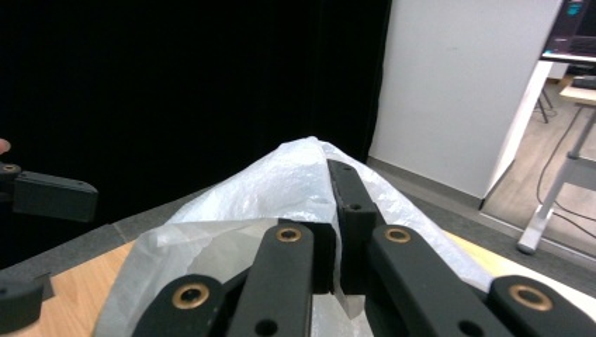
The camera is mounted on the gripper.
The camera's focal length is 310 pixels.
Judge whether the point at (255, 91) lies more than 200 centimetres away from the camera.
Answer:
No
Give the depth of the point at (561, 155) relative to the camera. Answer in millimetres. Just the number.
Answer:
2409
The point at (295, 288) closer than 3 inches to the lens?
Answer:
Yes
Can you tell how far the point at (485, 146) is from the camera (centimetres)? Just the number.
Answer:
161.2
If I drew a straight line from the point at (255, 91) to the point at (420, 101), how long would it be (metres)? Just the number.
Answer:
0.940
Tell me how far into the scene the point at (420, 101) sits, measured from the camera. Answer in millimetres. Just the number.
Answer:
1744
